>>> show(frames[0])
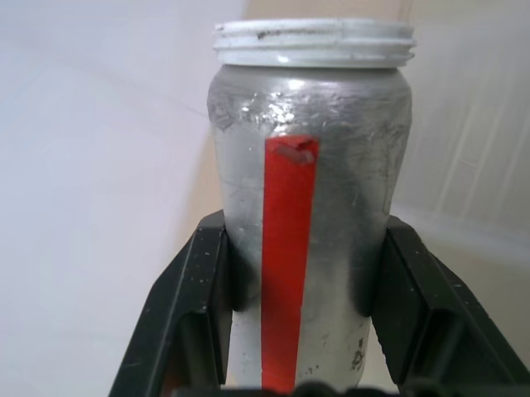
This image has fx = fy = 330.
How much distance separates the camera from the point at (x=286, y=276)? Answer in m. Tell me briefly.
Approximately 0.069 metres.
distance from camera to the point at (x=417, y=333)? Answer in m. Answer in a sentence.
I'd estimate 0.064 metres.
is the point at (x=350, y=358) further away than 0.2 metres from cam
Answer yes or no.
no
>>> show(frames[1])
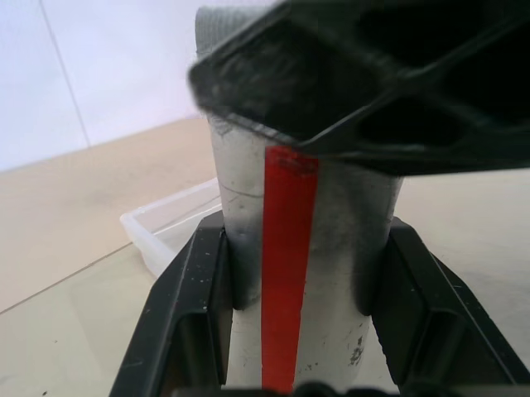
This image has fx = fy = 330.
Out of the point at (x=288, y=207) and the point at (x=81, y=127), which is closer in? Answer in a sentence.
The point at (x=288, y=207) is nearer the lens.
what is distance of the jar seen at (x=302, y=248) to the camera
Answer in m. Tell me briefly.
Estimated at 0.066 metres.
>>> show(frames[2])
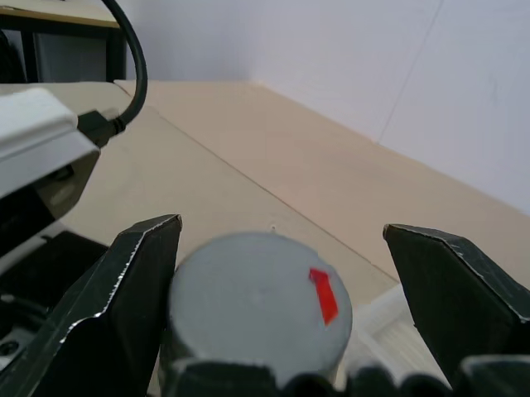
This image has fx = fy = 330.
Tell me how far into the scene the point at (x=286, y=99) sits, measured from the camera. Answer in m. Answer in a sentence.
The depth is 0.840 metres.
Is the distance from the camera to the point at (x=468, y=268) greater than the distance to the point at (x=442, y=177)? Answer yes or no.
no
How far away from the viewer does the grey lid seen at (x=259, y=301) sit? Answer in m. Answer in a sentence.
The depth is 0.072 metres.
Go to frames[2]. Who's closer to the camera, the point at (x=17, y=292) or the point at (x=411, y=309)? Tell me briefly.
Looks like the point at (x=411, y=309).
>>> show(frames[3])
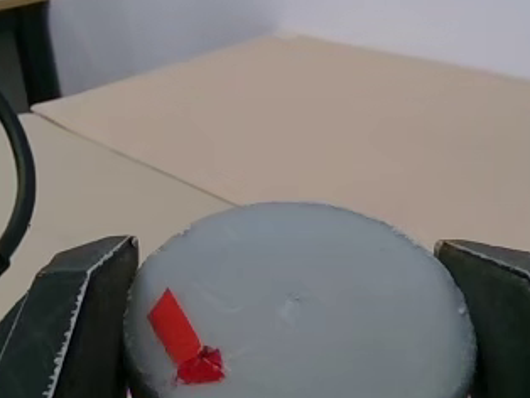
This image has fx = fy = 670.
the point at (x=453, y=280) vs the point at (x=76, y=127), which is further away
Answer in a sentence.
The point at (x=76, y=127) is further.
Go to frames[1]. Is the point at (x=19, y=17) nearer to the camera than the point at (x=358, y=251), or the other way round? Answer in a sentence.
The point at (x=358, y=251) is nearer the lens.
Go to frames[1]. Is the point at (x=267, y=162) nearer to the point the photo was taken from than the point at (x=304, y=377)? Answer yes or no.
yes
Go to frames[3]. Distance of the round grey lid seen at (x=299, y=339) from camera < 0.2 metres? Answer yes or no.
yes
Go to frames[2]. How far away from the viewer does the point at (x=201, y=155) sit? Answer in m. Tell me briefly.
Roughly 0.463 metres.
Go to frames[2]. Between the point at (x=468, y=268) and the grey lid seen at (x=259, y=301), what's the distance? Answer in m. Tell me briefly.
Best guess: 0.044 metres.
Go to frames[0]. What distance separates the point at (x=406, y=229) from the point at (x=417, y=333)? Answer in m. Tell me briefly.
Somewhere around 0.025 metres.
